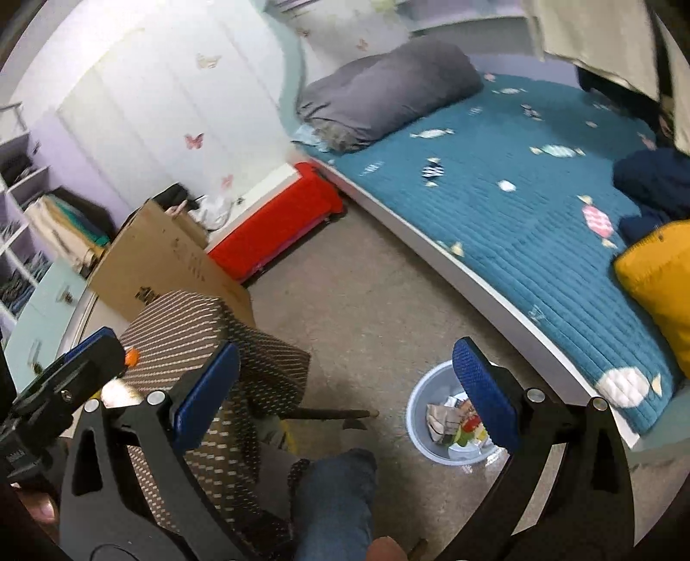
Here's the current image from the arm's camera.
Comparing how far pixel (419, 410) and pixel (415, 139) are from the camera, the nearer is pixel (419, 410).
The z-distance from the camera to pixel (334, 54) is 128.5 centimetres.
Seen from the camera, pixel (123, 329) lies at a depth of 90.0 centimetres.
